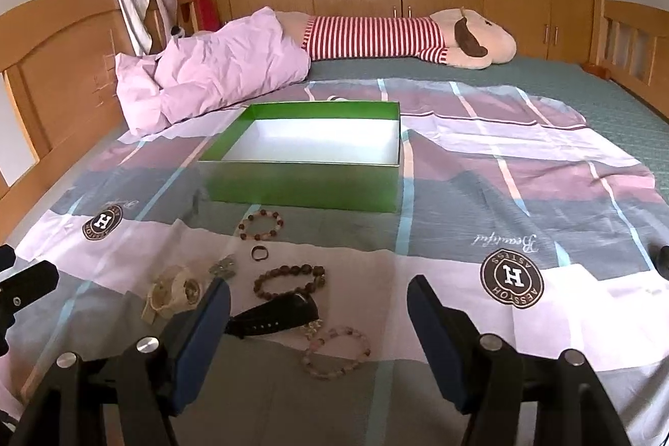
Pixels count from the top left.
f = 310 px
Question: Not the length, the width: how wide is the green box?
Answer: 0.298 m

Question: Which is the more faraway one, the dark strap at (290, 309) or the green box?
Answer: the green box

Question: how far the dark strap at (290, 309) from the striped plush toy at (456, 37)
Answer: 1.054 m

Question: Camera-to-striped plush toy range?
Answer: 0.909 m

